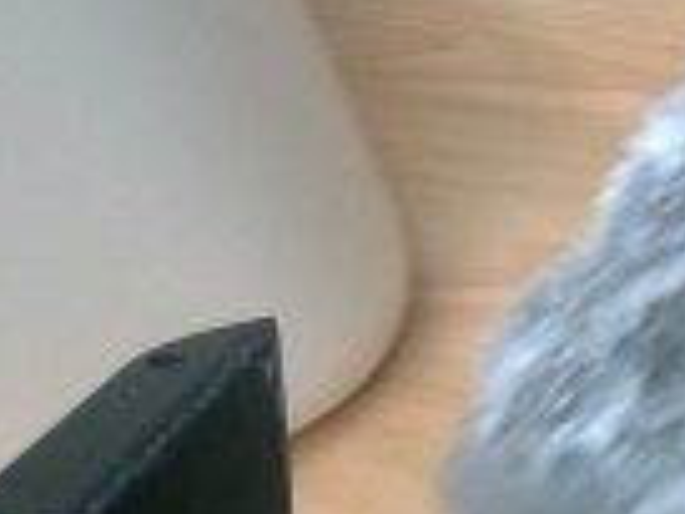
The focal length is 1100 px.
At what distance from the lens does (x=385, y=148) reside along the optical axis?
269 mm

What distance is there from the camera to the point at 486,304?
0.224 m

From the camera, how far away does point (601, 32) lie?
10.65 inches

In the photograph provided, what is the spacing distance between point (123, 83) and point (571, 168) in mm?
111

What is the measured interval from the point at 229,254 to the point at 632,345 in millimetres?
84

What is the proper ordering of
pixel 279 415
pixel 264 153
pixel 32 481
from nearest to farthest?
pixel 32 481 → pixel 279 415 → pixel 264 153

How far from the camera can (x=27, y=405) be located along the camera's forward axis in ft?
0.620

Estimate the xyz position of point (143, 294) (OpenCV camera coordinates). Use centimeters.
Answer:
(-3.0, 0.6, 18.4)

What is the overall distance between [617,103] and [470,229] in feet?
0.155

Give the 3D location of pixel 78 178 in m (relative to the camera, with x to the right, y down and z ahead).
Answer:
(-0.036, -0.011, 0.170)

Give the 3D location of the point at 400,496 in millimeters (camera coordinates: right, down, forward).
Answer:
(11, 44, 201)

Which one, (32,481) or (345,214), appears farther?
(345,214)

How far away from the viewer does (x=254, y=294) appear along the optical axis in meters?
0.192

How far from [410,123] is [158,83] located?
11.5 cm

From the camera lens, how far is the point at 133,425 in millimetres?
84

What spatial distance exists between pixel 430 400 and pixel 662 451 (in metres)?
0.104

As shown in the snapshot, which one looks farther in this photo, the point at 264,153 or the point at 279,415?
the point at 264,153

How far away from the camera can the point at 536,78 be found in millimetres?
268

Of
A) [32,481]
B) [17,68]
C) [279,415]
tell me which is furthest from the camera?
[17,68]

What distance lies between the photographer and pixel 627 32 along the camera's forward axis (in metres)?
0.267

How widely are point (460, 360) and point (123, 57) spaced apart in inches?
3.49

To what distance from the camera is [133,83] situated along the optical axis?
16.5cm
